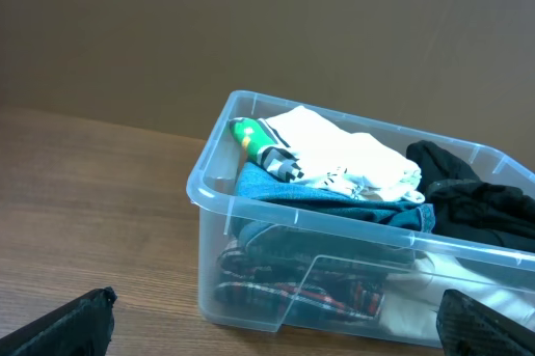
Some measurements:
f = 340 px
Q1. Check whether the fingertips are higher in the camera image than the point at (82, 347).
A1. yes

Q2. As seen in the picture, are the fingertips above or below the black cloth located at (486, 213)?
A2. below

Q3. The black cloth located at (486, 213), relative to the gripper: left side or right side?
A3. right

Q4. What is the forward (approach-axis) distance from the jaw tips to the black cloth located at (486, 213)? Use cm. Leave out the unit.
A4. 21.2

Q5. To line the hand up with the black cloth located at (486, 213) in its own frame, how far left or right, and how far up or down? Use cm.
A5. right 20.3, down 9.4

